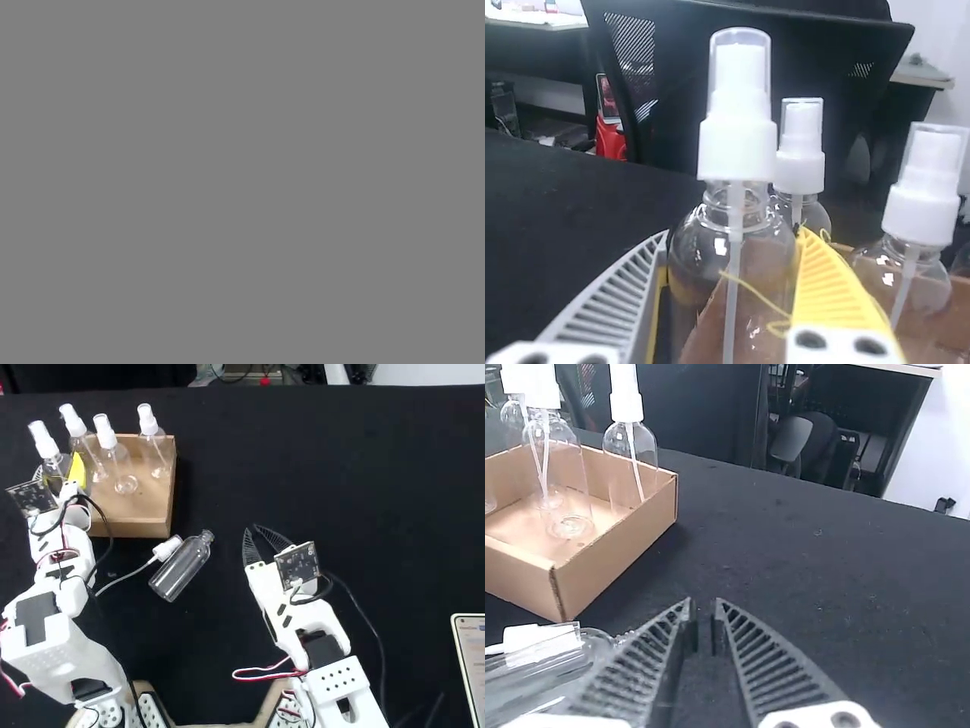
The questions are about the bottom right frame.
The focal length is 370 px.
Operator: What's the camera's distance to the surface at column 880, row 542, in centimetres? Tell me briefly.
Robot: The surface at column 880, row 542 has a depth from the camera of 34.1 centimetres.
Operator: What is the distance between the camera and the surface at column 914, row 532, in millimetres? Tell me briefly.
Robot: The camera is separated from the surface at column 914, row 532 by 359 millimetres.
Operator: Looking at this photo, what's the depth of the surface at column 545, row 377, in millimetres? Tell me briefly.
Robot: The z-distance from the camera to the surface at column 545, row 377 is 236 millimetres.
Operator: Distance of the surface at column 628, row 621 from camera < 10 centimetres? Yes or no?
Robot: No
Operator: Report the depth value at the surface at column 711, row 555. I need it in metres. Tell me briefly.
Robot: From the lens, the surface at column 711, row 555 is about 0.306 metres away.
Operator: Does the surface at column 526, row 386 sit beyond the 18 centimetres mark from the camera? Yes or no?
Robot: Yes
